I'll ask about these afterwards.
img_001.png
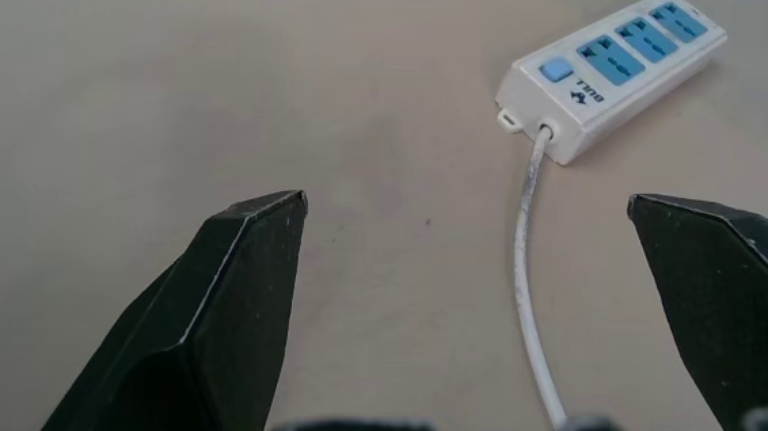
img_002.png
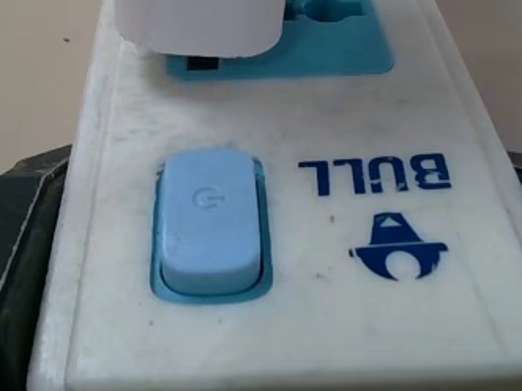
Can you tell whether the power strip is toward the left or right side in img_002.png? Right
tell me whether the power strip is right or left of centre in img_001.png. Right
